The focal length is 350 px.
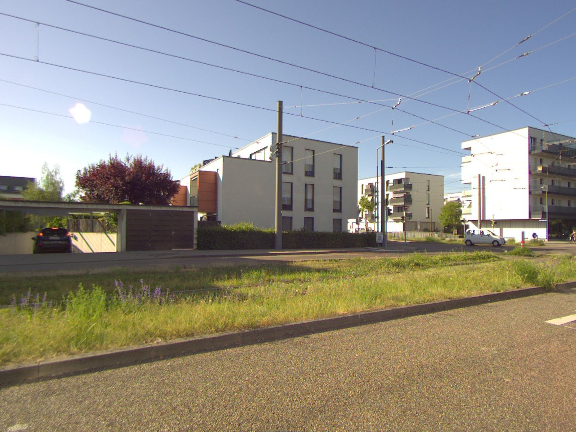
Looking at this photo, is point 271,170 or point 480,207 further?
point 480,207

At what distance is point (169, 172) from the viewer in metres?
28.4

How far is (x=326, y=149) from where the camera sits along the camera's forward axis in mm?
32237

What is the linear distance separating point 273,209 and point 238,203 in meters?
3.18

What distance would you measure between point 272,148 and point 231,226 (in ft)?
28.9

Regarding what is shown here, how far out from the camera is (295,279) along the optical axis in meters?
9.59

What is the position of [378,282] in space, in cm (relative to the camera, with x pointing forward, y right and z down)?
(764, 194, 137)

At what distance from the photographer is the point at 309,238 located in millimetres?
26283

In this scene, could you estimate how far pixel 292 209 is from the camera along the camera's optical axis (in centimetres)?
3018

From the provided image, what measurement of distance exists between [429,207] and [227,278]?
77.0 m

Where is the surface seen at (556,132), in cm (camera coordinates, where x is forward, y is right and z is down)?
(5772, 4342, -1300)

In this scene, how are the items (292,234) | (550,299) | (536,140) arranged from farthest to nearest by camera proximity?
(536,140), (292,234), (550,299)

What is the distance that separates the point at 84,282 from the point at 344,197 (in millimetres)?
27090

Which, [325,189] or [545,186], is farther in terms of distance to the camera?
[545,186]

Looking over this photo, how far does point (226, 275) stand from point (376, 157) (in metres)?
23.9

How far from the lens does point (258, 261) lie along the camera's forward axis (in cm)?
1375

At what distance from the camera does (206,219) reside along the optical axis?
85.8 feet

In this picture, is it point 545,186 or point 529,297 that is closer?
point 529,297

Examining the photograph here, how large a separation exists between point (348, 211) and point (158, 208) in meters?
18.4

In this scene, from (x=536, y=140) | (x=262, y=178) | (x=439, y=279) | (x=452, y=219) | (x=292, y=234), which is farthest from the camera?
(x=452, y=219)

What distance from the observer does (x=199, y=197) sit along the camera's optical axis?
27.2 m

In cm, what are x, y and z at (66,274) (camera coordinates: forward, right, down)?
(1030, -648, 164)

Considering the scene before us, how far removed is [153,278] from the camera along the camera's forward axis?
931 cm
